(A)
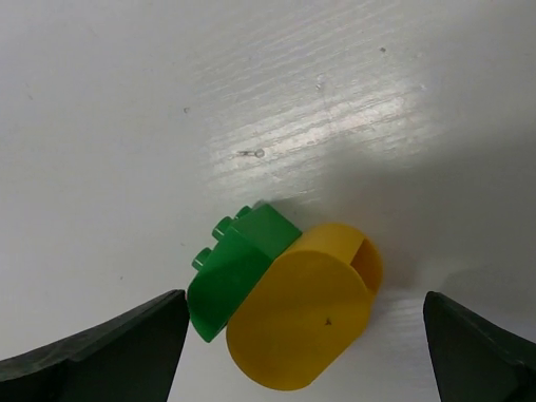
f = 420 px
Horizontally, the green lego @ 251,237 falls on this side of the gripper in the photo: left
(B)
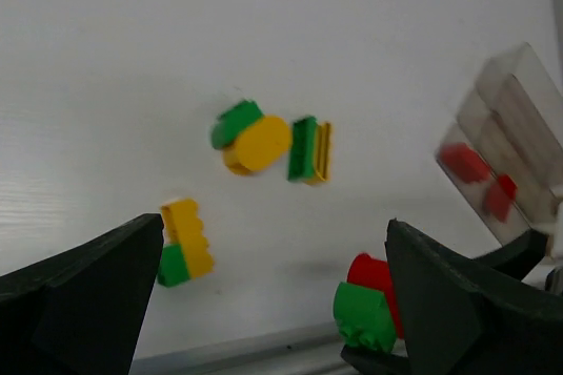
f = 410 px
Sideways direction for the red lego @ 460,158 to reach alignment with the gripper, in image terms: left.
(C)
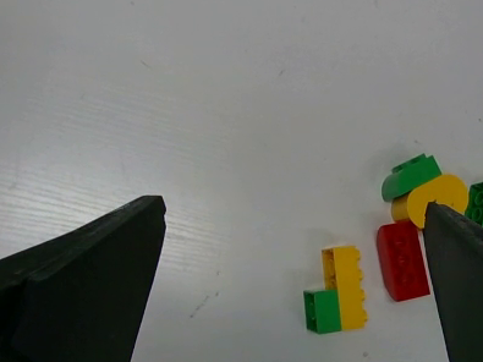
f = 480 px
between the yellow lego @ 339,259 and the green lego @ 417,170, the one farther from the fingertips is the green lego.
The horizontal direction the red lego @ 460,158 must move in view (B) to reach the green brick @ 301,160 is left.
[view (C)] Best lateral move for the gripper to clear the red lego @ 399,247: left.
